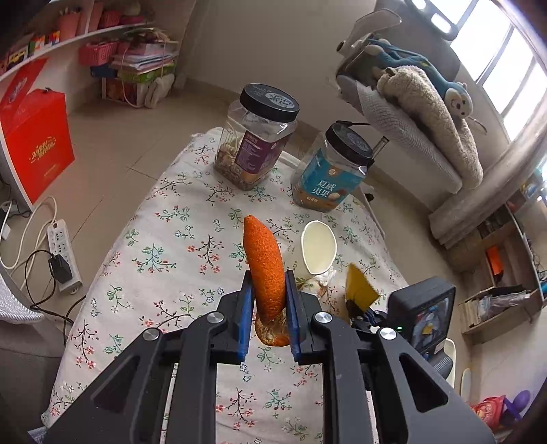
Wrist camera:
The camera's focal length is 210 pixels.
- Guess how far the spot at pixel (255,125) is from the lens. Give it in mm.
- It's about 277 mm away.
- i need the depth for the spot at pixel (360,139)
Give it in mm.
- It's 341 mm away.
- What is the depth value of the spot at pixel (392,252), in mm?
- Roughly 921 mm.
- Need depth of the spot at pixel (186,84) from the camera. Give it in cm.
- The spot at pixel (186,84) sits about 99.6 cm away.
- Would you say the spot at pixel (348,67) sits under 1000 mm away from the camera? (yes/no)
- Yes
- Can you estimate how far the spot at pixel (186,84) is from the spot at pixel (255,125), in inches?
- That's roughly 44.1 in.
